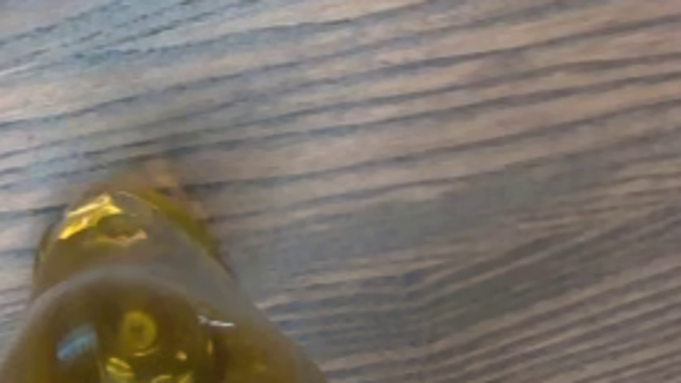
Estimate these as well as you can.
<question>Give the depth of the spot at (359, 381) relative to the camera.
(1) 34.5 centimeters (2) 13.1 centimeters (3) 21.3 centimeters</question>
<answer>3</answer>
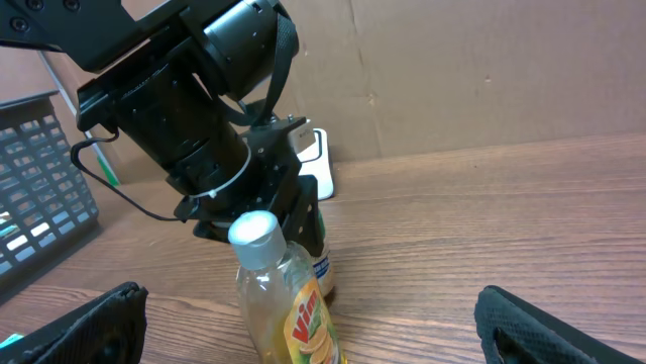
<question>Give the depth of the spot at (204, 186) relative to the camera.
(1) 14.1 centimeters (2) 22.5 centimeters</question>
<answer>2</answer>
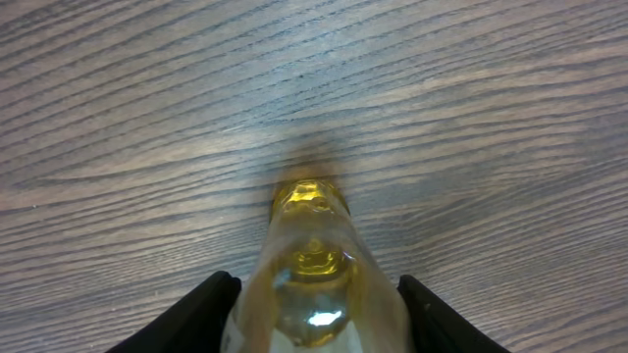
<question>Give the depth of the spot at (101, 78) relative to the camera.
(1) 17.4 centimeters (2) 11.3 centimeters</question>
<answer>1</answer>
